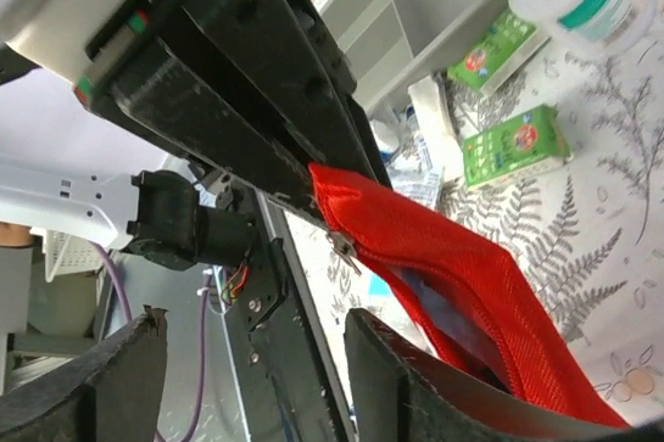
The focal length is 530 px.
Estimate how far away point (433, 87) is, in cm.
38.4
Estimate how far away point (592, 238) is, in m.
0.29
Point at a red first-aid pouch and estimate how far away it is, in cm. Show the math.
Position in the image: (452, 275)
Endpoints: (425, 332), (512, 258)
Apparent size = sqrt((512 - 425)^2 + (332 - 258)^2) = 114 px
Actual size ≈ 3.3 cm
Distance = focal length * actual size / apparent size = 530 * 3.3 / 114 = 15.3 cm
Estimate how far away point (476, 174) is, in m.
0.34
